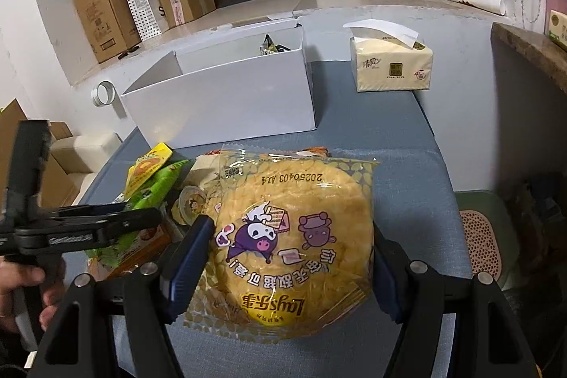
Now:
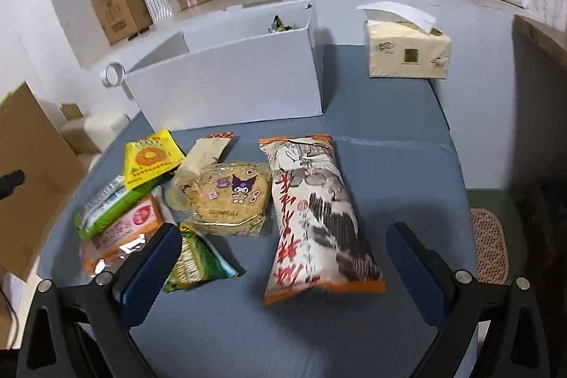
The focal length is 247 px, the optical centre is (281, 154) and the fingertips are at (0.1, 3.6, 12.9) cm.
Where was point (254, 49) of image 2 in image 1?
[248, 69]
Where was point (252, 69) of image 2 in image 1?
[249, 88]
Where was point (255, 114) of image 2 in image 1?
[251, 130]
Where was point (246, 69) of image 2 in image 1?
[243, 88]
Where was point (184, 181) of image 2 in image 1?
[190, 197]
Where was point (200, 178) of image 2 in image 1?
[204, 193]
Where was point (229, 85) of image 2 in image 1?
[226, 103]
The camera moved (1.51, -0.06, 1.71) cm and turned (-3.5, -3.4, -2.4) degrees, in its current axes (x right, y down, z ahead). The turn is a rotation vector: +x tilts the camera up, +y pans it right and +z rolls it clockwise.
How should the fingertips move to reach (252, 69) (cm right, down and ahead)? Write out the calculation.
Match in image 1: (249, 88)
Lens distortion: small
Corrected for the turn = (249, 88) rotated by (3.5, 3.4, 2.4) degrees = (266, 71)
Parallax in x = 266 - 252 = 14 px
Pixels from centre = 266 - 281 = -15 px
Depth = (focal length * move right - pixels from centre * move ahead) / parallax = (247 * 1.51 - (-15) * 1.71) / 14 = (372.97 - (-25.65)) / 14 = 398.62 / 14 = 28.5 cm
Right of the camera: about -3.5 cm
Down from the camera: about -10.3 cm
From the fingertips = (right, down, depth) - fingertips = (-3.5, -10.3, 28.5) - (0.1, 3.6, 12.9) = (-3.6, -13.9, 15.6) cm
If I closed now, would that point be between the fingertips? no
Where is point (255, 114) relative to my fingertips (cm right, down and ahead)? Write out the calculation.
Match in image 1: (251, 130)
Lens distortion: small
Corrected for the turn = (251, 130) rotated by (3.5, 3.4, 2.4) degrees = (267, 114)
Parallax in x = 267 - 255 = 12 px
Pixels from centre = 267 - 281 = -14 px
Depth = (focal length * move right - pixels from centre * move ahead) / parallax = (247 * 1.51 - (-14) * 1.71) / 12 = (372.97 - (-23.94)) / 12 = 396.91 / 12 = 33.1 cm
Right of the camera: about -3.6 cm
Down from the camera: about -5.5 cm
From the fingertips = (right, down, depth) - fingertips = (-3.6, -5.5, 33.1) - (0.1, 3.6, 12.9) = (-3.7, -9.1, 20.2) cm
If I closed now, would that point be between the fingertips? no
